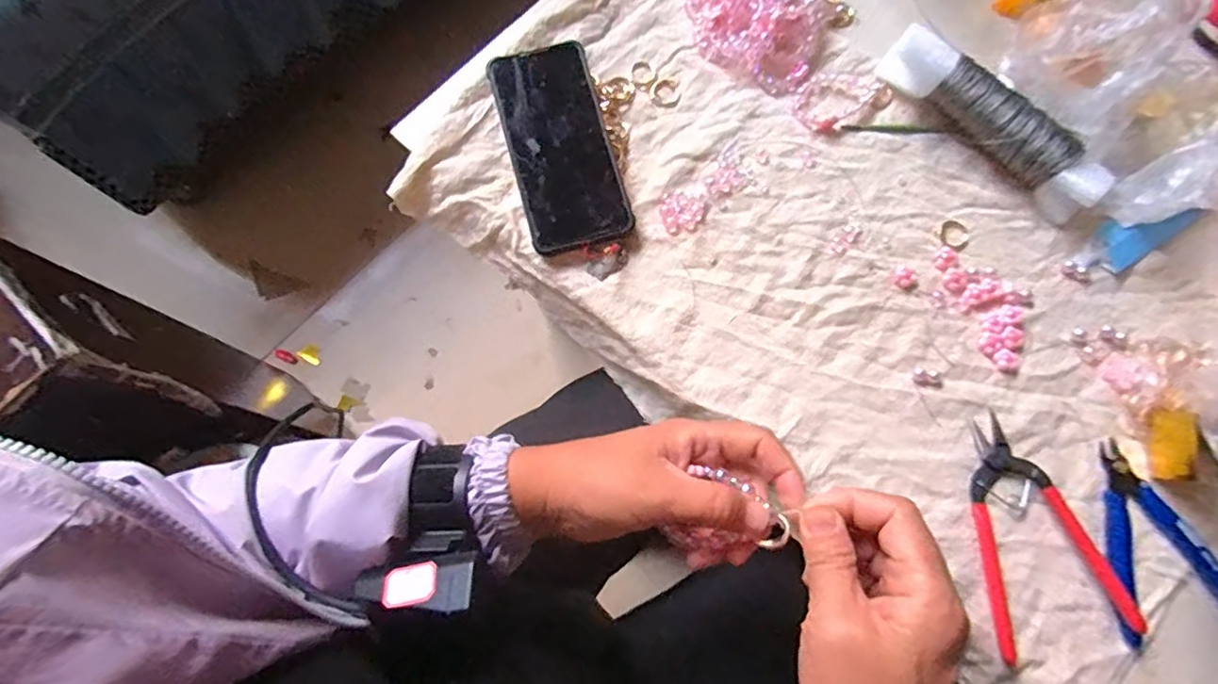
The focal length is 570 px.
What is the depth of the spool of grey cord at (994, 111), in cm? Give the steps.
Edges: (898, 38), (1093, 206)
Actual span across the line of sight ≈ 19.0 cm
Apparent span = √((1093 - 898)² + (206 - 38)²) = 257 px
Distance from the camera = focal length · actual span / apparent span = 570 · 19.0 / 257 = 42.1 cm
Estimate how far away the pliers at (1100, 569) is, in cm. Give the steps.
Edges: (973, 423), (1143, 633)
Actual span across the line of sight ≈ 17.4 cm
Apparent span = √((1143 - 973)² + (633 - 423)²) = 270 px
Distance from the camera = focal length · actual span / apparent span = 570 · 17.4 / 270 = 36.7 cm
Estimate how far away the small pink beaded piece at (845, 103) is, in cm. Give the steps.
Edges: (799, 122), (879, 81)
Actual span across the line of sight ≈ 7.1 cm
Apparent span = √((879 - 799)² + (122 - 81)²) = 90 px
Distance from the camera = focal length · actual span / apparent span = 570 · 7.1 / 90 = 45.0 cm
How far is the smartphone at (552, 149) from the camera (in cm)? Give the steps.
Edges: (534, 50), (587, 247)
Actual span across the line of sight ≈ 15.1 cm
Apparent span = √((587 - 534)² + (247 - 50)²) = 204 px
Distance from the camera = focal length · actual span / apparent span = 570 · 15.1 / 204 = 42.2 cm
